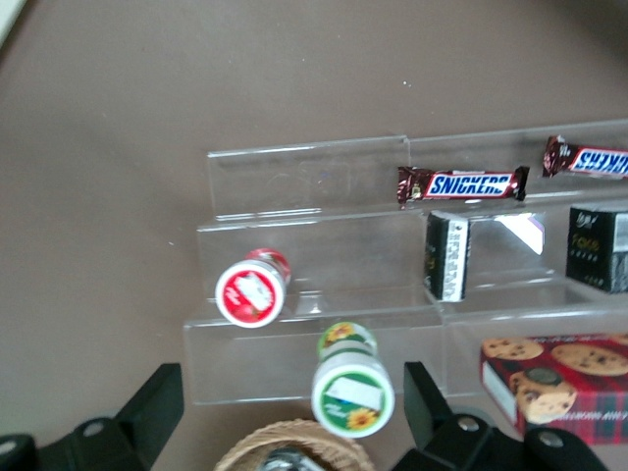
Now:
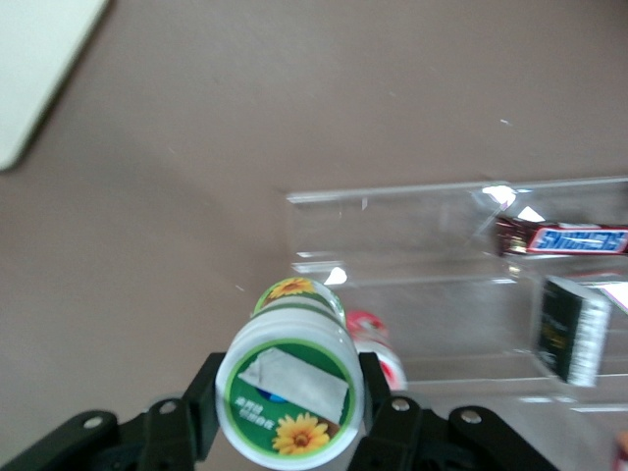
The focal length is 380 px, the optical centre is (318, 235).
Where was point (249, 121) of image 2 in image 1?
[172, 85]
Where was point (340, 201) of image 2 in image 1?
[257, 158]
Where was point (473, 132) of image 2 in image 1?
[376, 92]
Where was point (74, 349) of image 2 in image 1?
[12, 306]
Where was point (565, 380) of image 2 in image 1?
[440, 297]
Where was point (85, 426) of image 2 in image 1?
on the gripper
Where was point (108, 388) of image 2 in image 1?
[46, 343]
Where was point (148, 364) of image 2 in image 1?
[84, 318]
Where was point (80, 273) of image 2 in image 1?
[18, 231]
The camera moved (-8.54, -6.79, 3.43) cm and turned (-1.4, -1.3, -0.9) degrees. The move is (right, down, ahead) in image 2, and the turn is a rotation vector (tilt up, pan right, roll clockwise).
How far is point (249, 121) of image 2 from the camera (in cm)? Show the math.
In image 1: (172, 85)
Lens distortion: small
Corrected for the turn = (172, 85) rotated by (1.4, 1.3, 0.9) degrees = (183, 73)
Shift in x = 183 - 249 = -66 px
Pixels from centre = 183 - 318 = -135 px
Depth = (focal length · move right - pixels from centre · move ahead) / shift = (380 · (-8.54) - (-135) · 3.43) / (-66) = (-3245.2 - (-463.05)) / (-66) = -2782.15 / (-66) = 42.2 cm
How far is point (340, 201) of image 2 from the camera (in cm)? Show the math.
In image 1: (257, 158)
Lens distortion: small
Corrected for the turn = (257, 158) rotated by (1.4, 1.3, 0.9) degrees = (267, 148)
Shift in x = 267 - 340 = -73 px
Pixels from centre = 267 - 318 = -51 px
Depth = (focal length · move right - pixels from centre · move ahead) / shift = (380 · (-8.54) - (-51) · 3.43) / (-73) = (-3245.2 - (-174.93)) / (-73) = -3070.27 / (-73) = 42.1 cm
